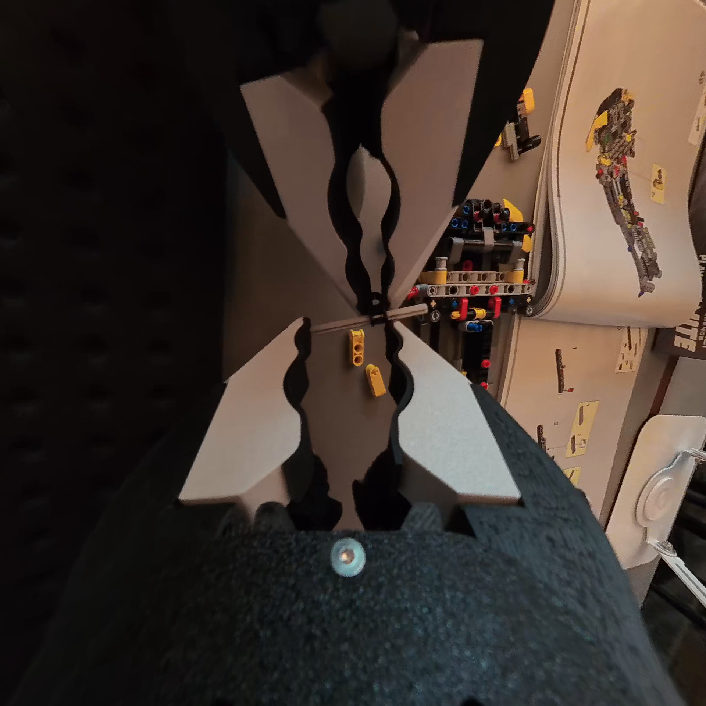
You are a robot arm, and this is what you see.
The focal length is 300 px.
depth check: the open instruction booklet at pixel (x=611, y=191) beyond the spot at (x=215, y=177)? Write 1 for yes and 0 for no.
1
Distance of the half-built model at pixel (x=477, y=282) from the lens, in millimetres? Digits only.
199
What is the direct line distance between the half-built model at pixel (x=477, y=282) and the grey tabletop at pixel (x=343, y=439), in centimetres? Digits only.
14.2
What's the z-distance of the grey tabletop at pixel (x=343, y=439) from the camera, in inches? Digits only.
8.3
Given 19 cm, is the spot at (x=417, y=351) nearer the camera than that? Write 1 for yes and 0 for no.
1
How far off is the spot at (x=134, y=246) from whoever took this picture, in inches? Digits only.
4.9
